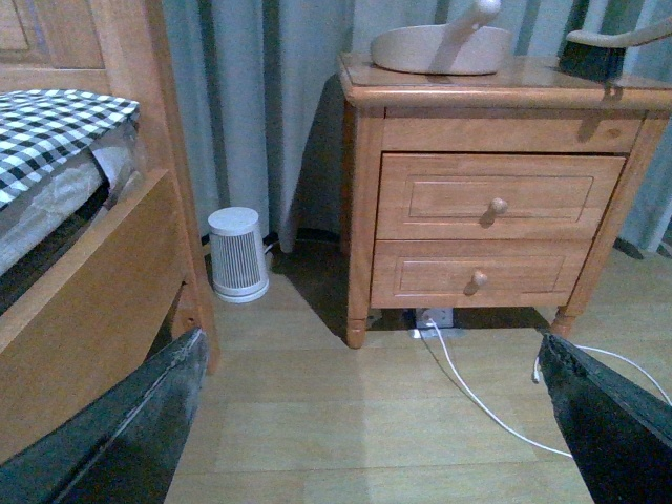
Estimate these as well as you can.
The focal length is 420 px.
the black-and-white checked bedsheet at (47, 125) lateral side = Left
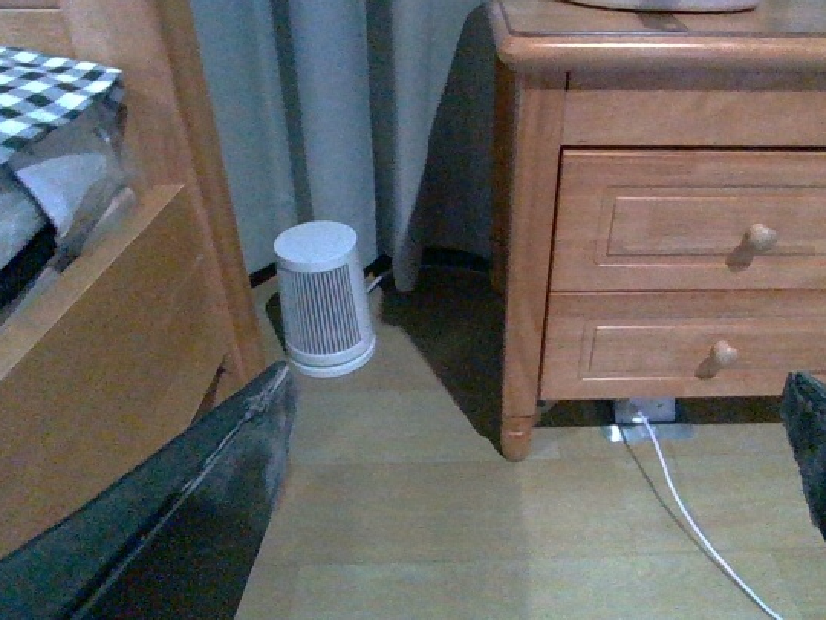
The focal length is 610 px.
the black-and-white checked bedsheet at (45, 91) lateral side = Left
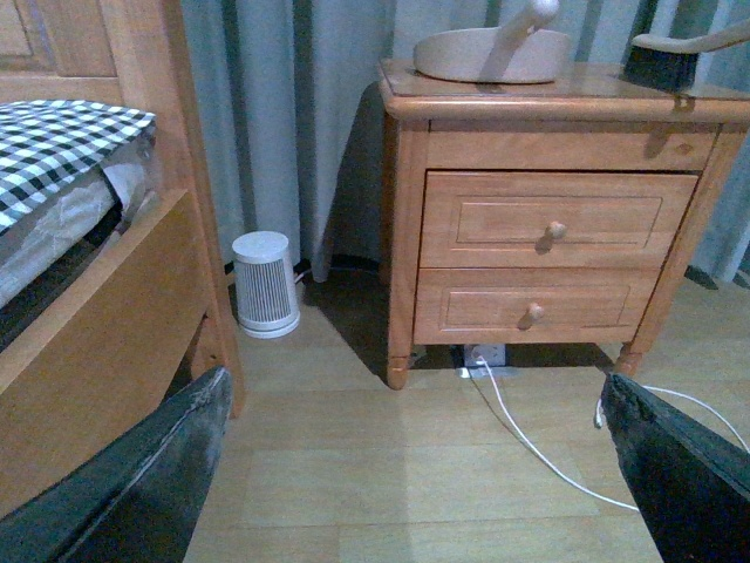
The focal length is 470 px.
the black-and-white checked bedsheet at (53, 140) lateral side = Left
